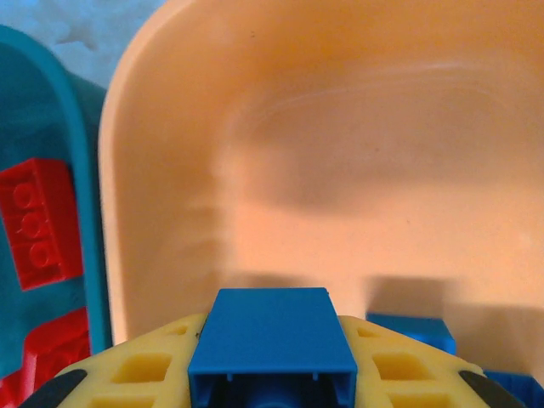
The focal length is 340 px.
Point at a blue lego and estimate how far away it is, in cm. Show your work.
Location: (273, 348)
Edge pixels: (196, 348), (349, 348)
Size in pixels = 349 - 196 = 153 px
Physical size ≈ 3.0 cm
Depth = focal length * physical size / size in pixels = 340 * 3.0 / 153 = 6.7 cm
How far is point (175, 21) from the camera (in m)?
0.100
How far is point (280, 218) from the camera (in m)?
0.155
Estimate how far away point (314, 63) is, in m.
0.138
